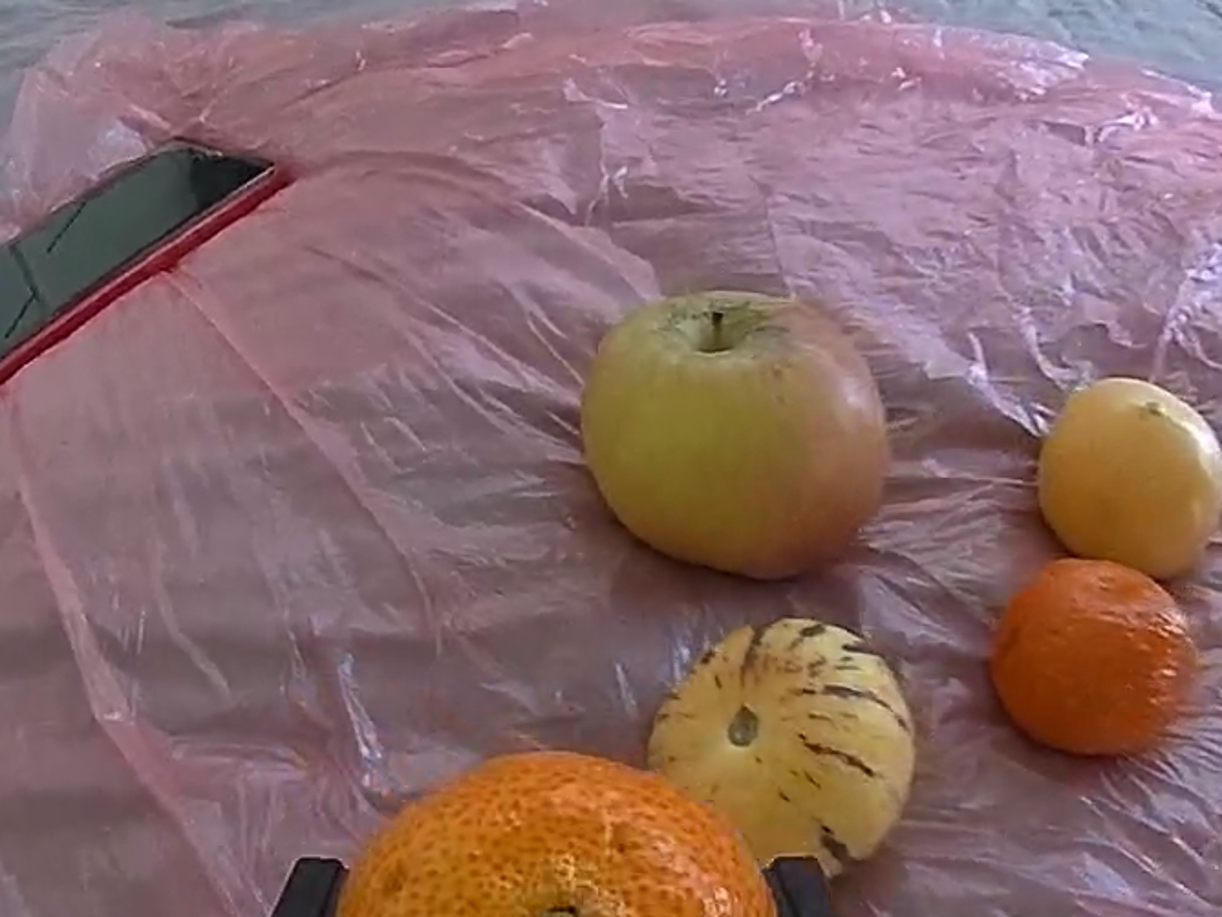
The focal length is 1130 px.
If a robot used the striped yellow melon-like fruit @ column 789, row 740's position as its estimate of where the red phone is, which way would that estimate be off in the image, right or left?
right
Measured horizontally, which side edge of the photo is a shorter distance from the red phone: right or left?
left
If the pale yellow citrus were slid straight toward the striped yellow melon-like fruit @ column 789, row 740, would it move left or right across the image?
left
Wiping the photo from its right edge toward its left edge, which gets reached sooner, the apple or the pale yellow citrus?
the pale yellow citrus
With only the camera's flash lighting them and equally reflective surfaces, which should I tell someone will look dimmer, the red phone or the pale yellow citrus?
the red phone
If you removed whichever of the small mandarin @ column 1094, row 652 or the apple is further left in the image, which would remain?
the small mandarin
